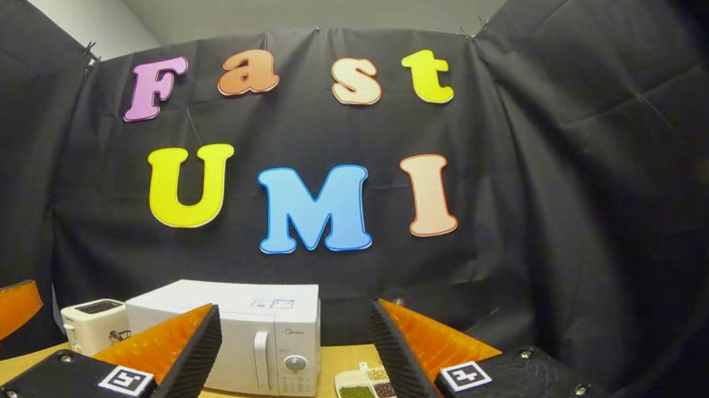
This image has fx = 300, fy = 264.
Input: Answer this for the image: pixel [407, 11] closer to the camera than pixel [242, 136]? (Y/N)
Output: N
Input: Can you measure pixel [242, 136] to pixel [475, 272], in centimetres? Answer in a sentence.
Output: The actual distance between pixel [242, 136] and pixel [475, 272] is close to 94 cm.
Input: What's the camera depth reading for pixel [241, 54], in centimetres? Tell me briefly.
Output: Looking through the camera, pixel [241, 54] is about 98 cm away.
